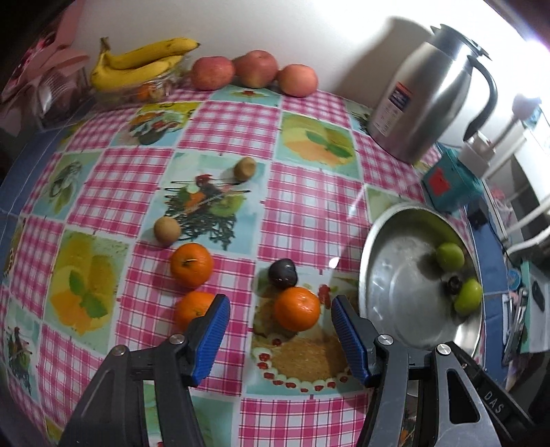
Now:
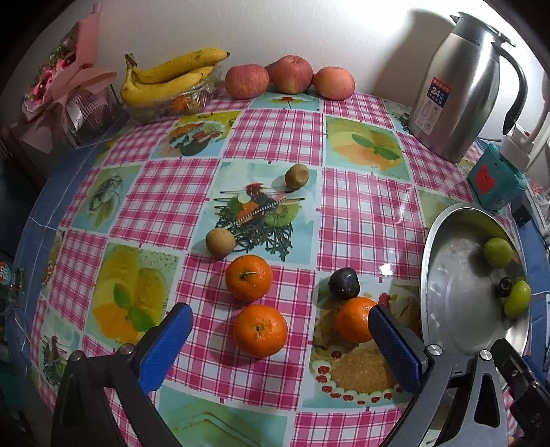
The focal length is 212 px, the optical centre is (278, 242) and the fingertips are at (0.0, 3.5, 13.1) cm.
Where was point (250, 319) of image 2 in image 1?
[190, 304]
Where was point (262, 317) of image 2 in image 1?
[201, 302]
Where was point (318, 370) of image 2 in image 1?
[259, 357]
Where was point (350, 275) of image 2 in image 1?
[288, 265]
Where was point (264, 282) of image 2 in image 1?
[205, 270]
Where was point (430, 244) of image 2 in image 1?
[372, 240]
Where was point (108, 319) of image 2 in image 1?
[64, 306]
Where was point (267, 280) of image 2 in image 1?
[208, 268]
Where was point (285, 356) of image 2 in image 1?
[227, 342]
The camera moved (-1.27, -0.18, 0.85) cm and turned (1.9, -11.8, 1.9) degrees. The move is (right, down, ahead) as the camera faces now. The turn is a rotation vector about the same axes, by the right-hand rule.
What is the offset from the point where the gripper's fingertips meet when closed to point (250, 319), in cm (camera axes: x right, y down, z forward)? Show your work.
In image 1: (190, 304)
Lens distortion: too large to triangulate
Depth by eye ≈ 13.6 cm
Right of the camera ≈ -1.9 cm
Down from the camera ≈ 5.2 cm
From the fingertips = (right, down, depth) − fingertips = (-1.9, 5.2, 13.6) − (0.0, 3.5, 13.1) = (-1.9, 1.7, 0.5) cm
Between the fingers? no
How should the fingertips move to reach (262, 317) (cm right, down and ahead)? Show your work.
In image 1: (201, 302)
Lens distortion: too large to triangulate
Depth by eye ≈ 13.6 cm
Right of the camera ≈ -1.1 cm
Down from the camera ≈ 5.0 cm
From the fingertips = (right, down, depth) − fingertips = (-1.1, 5.0, 13.6) − (0.0, 3.5, 13.1) = (-1.1, 1.5, 0.5) cm
Between the fingers? maybe
